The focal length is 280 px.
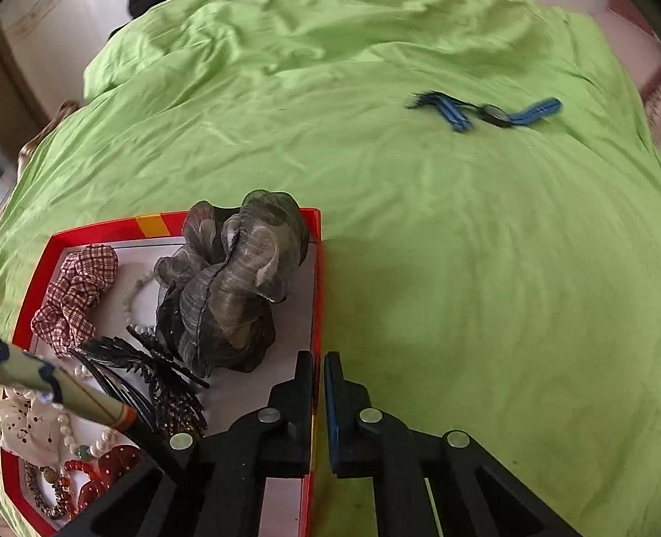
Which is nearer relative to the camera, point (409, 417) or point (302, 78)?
point (409, 417)

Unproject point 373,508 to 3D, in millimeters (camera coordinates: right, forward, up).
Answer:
(24, 102, -118)

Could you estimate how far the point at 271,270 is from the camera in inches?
4.40

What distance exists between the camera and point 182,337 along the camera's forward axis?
11.3 centimetres

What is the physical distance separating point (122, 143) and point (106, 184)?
8.5cm

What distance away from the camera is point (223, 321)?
0.108 metres

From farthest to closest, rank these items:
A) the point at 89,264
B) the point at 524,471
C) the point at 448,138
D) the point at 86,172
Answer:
the point at 86,172
the point at 448,138
the point at 89,264
the point at 524,471

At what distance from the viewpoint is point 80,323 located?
0.130 metres

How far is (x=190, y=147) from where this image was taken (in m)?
0.249

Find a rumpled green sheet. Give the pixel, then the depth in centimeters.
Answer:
(481, 290), 15.8 centimeters

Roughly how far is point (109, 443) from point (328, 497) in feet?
0.434

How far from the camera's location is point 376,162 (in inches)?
8.41

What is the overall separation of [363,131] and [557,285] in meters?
0.207

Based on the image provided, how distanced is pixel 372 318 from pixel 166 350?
112 millimetres

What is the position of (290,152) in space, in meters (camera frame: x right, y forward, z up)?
(-0.033, 0.226, 0.099)

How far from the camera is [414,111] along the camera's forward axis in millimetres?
255

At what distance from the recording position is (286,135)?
0.783 feet

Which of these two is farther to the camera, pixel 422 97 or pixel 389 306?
pixel 422 97
